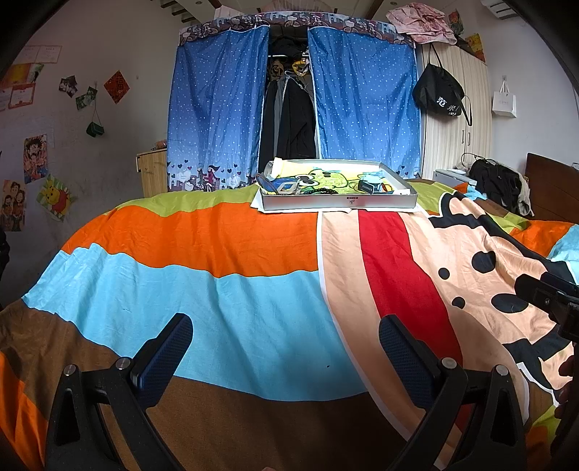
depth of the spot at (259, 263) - 39 centimeters
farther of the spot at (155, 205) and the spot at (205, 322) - the spot at (155, 205)
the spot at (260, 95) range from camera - 106 centimeters
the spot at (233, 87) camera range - 103 centimeters
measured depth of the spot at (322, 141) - 118 centimeters
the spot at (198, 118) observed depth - 114 centimeters
